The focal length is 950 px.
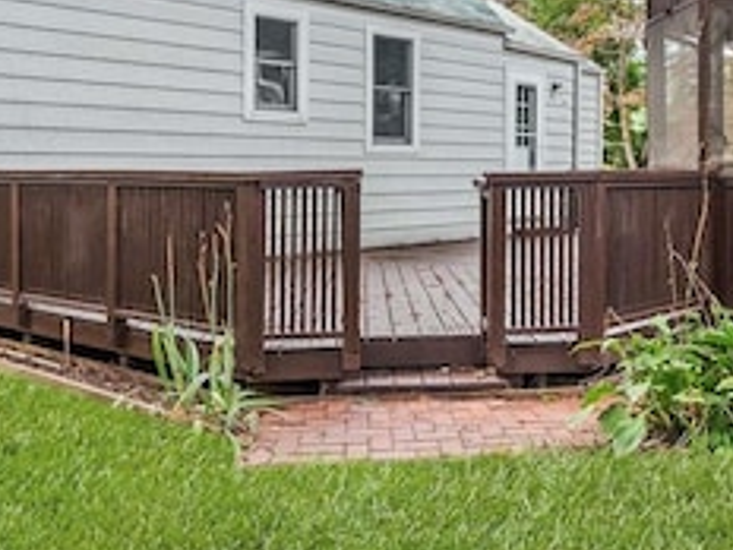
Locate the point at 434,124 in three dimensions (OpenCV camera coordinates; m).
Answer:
(0.80, -1.72, 10.65)

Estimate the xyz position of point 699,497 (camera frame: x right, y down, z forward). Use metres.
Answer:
(1.20, 0.79, 3.35)

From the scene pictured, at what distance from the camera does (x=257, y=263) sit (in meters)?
4.81

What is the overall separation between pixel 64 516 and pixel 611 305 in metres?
2.85

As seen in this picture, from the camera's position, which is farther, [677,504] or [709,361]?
[709,361]

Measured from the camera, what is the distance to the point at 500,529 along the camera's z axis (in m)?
3.21

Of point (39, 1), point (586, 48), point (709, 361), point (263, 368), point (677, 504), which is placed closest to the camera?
point (677, 504)

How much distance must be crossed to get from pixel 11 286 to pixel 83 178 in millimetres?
1022

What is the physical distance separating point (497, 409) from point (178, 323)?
5.63 ft

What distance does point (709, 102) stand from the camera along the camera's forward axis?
5601 mm

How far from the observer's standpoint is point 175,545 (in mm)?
3249

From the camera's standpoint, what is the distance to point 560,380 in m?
5.12

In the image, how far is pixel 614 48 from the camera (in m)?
19.8

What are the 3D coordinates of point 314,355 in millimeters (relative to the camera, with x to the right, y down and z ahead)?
(-243, 396, 5004)

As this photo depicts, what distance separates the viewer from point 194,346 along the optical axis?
194 inches

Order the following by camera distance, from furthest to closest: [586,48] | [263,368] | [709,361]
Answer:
[586,48] > [263,368] > [709,361]

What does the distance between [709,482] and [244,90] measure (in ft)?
20.8

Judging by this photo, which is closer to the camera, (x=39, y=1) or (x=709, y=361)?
(x=709, y=361)

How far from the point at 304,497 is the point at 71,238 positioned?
9.57ft

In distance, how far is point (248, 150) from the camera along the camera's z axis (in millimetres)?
8911

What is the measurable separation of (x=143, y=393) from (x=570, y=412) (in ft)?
7.26

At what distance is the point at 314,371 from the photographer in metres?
5.01

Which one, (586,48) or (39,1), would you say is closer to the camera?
(39,1)
